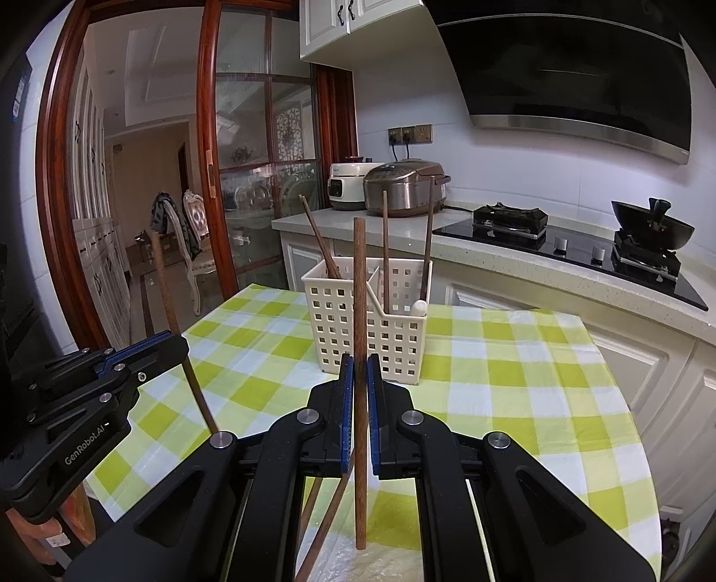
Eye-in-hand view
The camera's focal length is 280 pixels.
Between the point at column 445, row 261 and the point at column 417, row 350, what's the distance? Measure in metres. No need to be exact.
0.39 m

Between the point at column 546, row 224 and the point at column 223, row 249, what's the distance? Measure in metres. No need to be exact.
1.29 m

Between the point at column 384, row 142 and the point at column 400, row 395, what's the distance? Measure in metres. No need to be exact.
1.46 m

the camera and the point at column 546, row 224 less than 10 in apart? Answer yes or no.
no

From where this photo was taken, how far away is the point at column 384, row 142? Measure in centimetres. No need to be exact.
129 cm

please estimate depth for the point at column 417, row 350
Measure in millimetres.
323 mm

